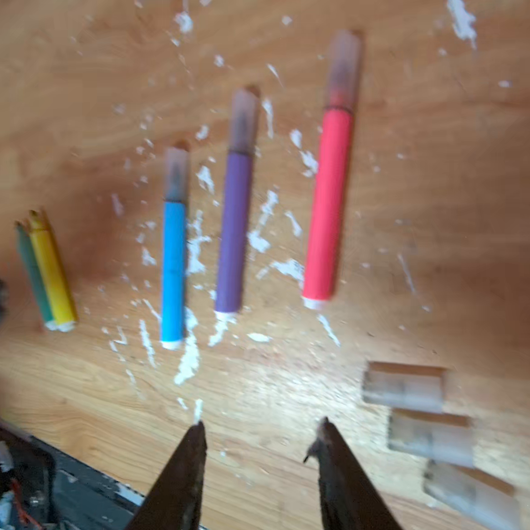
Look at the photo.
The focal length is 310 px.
If the translucent pen cap at x=343, y=82 were in the middle of the frame, which direction, left or right, would the camera turn to put the yellow pen at x=39, y=230 there instead? Return JSON. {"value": "left"}
To crop the blue pen at x=176, y=156 out of this picture while leaving the translucent pen cap at x=343, y=82 in, which edge, right or left, should the crop come from? Return JSON. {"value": "left"}
If the items were numbered upward starting from the bottom of the picture, which of the translucent pen cap at x=343, y=82 or the yellow pen at x=39, y=230 gets the larger number? Return JSON. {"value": "the translucent pen cap"}
If a vertical line is drawn on the image halfway between the yellow pen at x=39, y=230 and the blue pen at x=176, y=156, is the blue pen at x=176, y=156 to its right or left? Return JSON. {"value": "right"}
